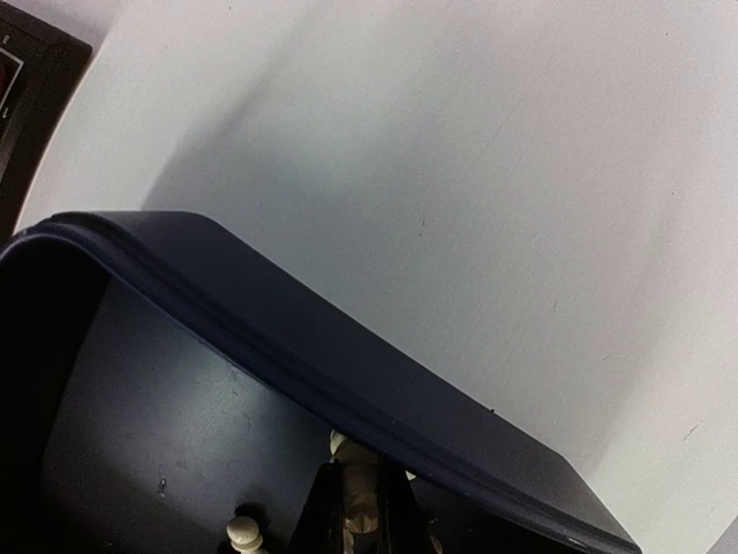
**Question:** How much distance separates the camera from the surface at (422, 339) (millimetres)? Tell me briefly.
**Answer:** The distance between the lens and the surface at (422, 339) is 115mm.

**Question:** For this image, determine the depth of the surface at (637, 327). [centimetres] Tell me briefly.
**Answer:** The surface at (637, 327) lies at roughly 11.8cm from the camera.

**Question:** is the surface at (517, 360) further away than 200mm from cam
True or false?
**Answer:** False

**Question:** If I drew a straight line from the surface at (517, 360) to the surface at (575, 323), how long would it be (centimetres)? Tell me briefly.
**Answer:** The actual distance between the surface at (517, 360) and the surface at (575, 323) is close to 2.4cm.

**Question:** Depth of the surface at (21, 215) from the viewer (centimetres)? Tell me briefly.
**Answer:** The surface at (21, 215) has a depth from the camera of 10.0cm.

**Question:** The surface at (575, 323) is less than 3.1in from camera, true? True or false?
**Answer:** False

